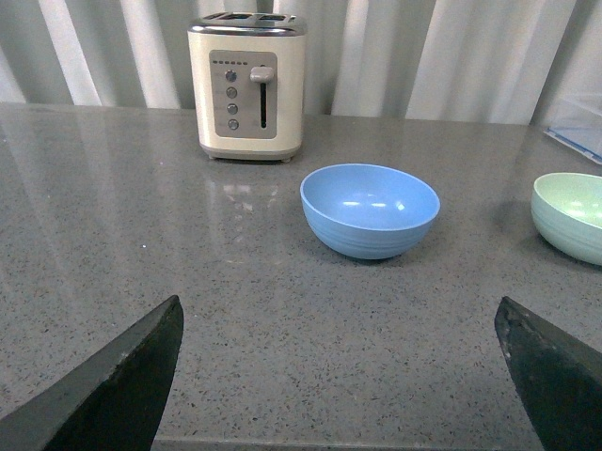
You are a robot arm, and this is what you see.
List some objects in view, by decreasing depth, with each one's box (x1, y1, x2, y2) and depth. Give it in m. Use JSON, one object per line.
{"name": "clear plastic container", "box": [546, 94, 602, 164], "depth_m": 0.719}
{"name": "cream toaster", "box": [188, 12, 307, 161], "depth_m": 0.466}
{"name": "blue bowl", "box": [300, 163, 440, 259], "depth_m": 0.431}
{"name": "light green bowl", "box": [531, 173, 602, 265], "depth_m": 0.430}

